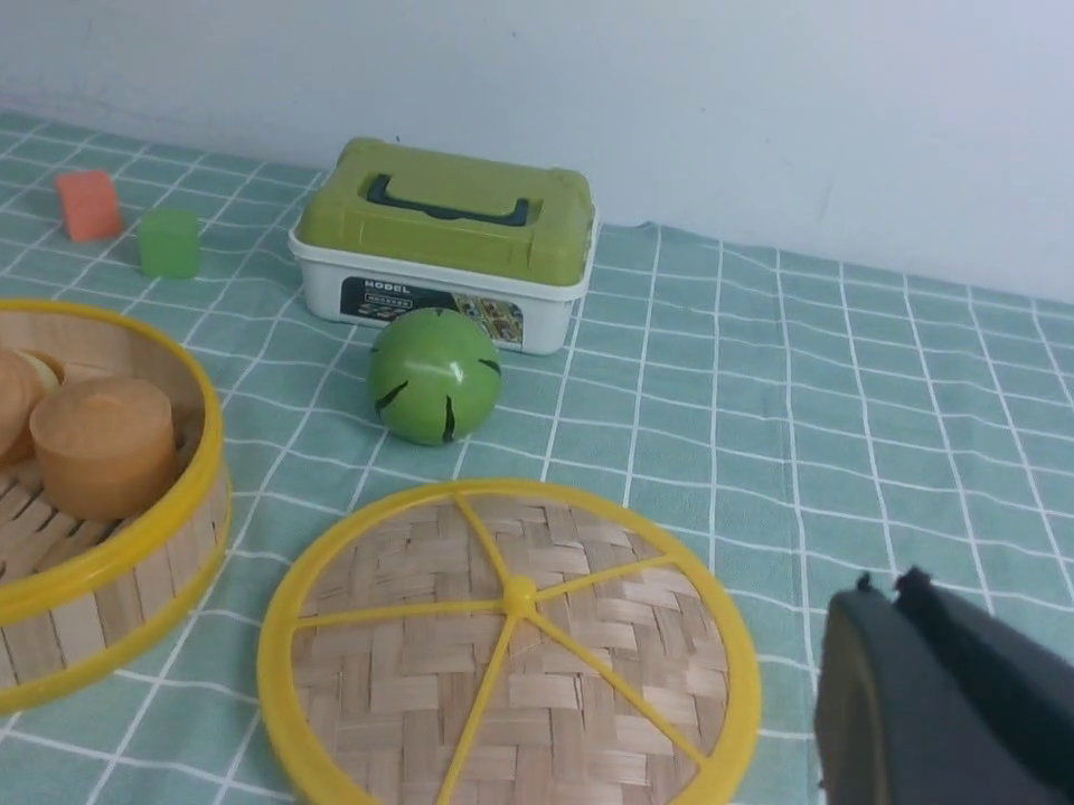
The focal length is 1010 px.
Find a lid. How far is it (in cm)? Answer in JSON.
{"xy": [415, 205], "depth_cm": 64.0}
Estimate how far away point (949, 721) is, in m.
0.086
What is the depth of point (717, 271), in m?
0.781
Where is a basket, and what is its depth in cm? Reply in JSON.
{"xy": [73, 594], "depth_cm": 41.1}
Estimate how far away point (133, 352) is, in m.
0.542
